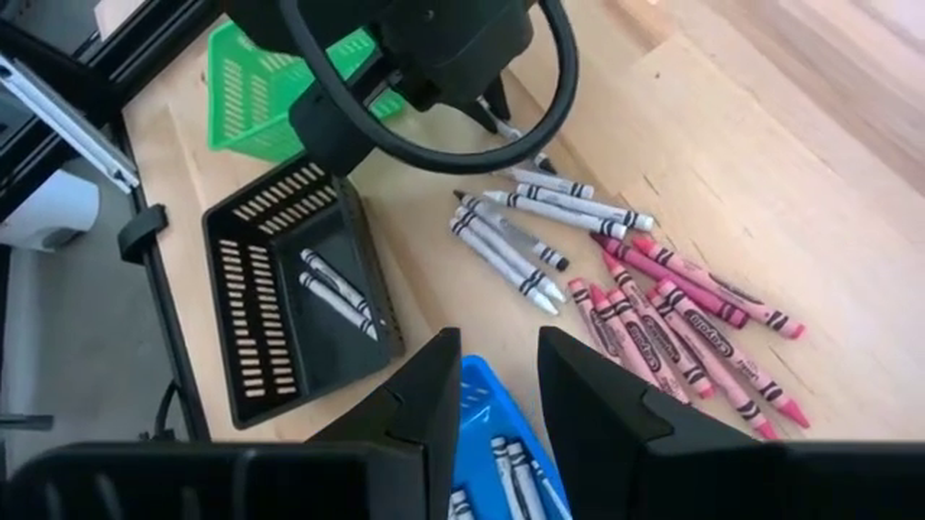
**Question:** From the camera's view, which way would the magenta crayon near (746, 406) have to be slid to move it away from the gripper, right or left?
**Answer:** Right.

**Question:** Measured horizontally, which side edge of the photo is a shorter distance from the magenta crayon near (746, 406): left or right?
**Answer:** Right.

